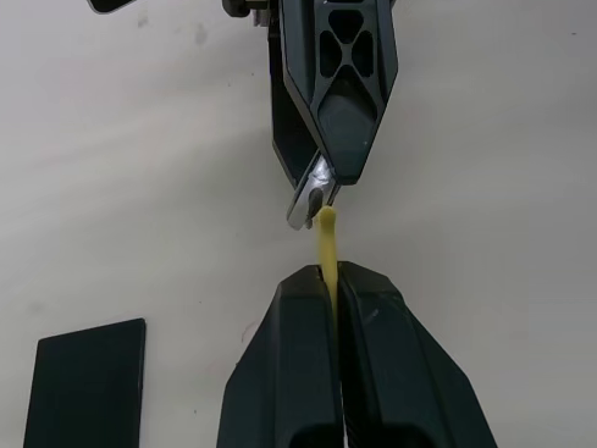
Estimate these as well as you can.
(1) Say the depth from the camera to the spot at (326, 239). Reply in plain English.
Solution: Around 0.096 meters.
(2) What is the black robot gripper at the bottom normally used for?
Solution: Grasping and holding objects
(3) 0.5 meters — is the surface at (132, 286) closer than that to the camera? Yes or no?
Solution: yes
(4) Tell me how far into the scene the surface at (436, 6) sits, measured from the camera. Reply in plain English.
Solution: About 0.274 meters.
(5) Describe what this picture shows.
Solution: Two black robot grippers face each other over a pale surface, the lower one holding a thin yellow piece and the upper one a shiny silvery piece, with a flat black item at the lower left.
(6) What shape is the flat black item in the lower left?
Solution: It looks rectangular, with its lower part cut off by the edge of the photo.
